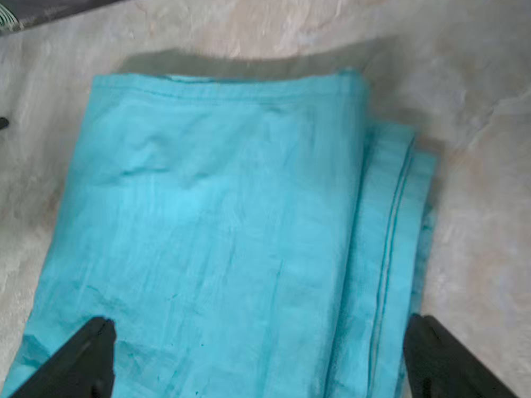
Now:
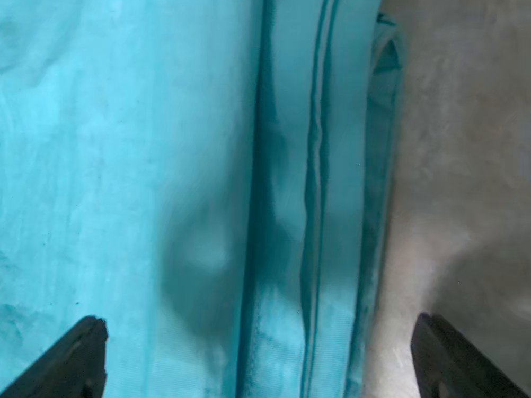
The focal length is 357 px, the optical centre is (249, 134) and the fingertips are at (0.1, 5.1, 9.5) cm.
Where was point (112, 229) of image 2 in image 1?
[236, 296]
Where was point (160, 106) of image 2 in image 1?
[289, 225]
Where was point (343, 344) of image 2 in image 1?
[390, 393]
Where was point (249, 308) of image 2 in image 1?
[331, 362]
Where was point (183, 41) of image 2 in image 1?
[311, 192]
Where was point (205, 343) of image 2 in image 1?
[309, 377]
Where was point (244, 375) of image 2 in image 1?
out of view
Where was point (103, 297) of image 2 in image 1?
[224, 342]
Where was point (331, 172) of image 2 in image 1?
[390, 288]
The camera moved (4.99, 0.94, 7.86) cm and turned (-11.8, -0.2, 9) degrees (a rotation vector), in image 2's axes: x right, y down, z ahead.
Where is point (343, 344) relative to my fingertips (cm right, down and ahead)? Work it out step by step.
Match in image 1: (390, 393)
Lens distortion: small, but non-square pixels can throw off triangulation
Depth by eye ≈ 9.6 cm
Right of the camera ≈ 2.5 cm
Down from the camera ≈ 5.3 cm
Offset = (right, down, depth) - fingertips = (2.5, 5.3, 9.6) - (0.1, 5.1, 9.5) = (2.4, 0.2, 0.1) cm
Would closing now pinch that exact spot? maybe
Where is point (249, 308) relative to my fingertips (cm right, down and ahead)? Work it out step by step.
Match in image 1: (331, 362)
Lens distortion: small
Without the rotation = (331, 362) rotated by (11.8, 0.2, -9) degrees = (350, 256)
Shift in x = 350 - 249 = 101 px
Pixels from centre = 350 - 249 = 101 px
Depth = (focal length · move right - pixels from centre · move ahead) / shift = (357 · 4.99 - 101 · 7.86) / 101 = (1781.43 - 793.86) / 101 = 987.57 / 101 = 9.8 cm
Right of the camera ≈ 0.0 cm
Down from the camera ≈ 4.4 cm
Offset = (right, down, depth) - fingertips = (0.0, 4.4, 9.8) - (0.1, 5.1, 9.5) = (-0.1, -0.7, 0.3) cm
Would closing now pinch that exact spot? yes
